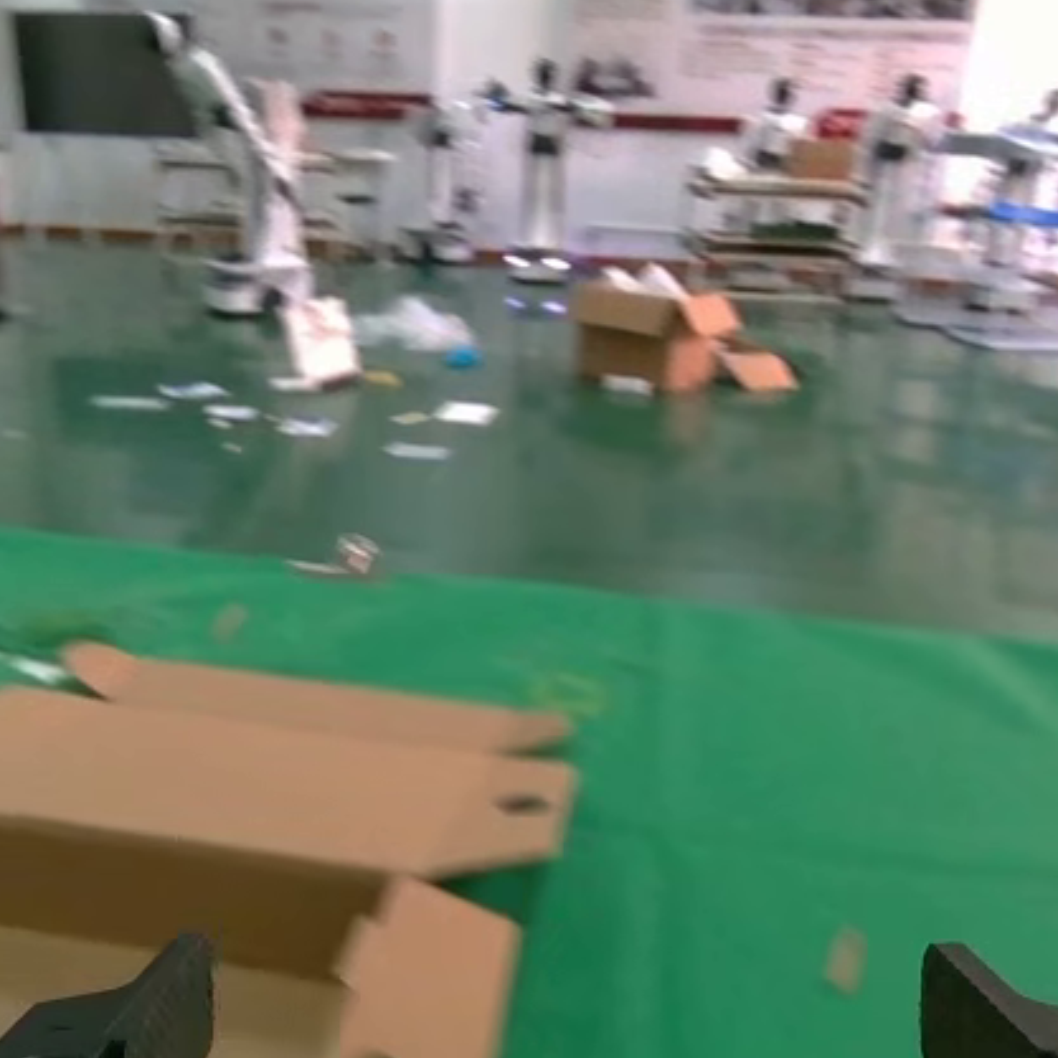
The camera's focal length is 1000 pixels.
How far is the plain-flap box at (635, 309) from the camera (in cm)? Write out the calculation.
Real size ≈ 72.4 cm
Edges: (572, 303), (738, 321)
Size in pixels = sqrt((738 - 572)^2 + (321 - 303)^2) = 167 px
Depth = focal length * real size / size in pixels = 1000 * 72.4 / 167 = 433.5 cm
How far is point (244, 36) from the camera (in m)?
5.618
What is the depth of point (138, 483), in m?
2.926
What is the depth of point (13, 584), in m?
0.699
